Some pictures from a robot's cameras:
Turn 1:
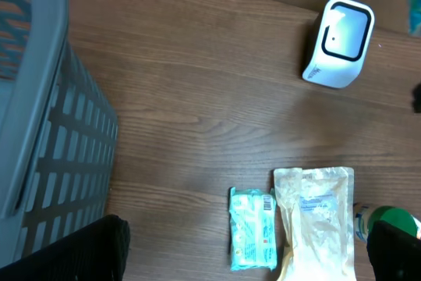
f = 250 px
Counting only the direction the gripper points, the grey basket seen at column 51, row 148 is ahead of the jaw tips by 8.8 centimeters.
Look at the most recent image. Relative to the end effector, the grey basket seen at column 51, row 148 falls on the left.
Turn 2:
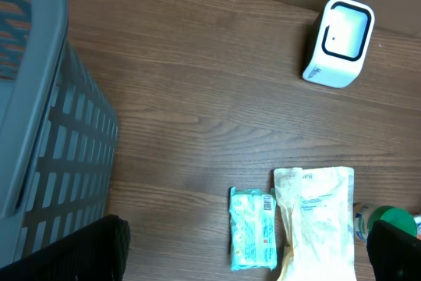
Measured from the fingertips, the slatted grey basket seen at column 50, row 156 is 16.6 centimeters away.
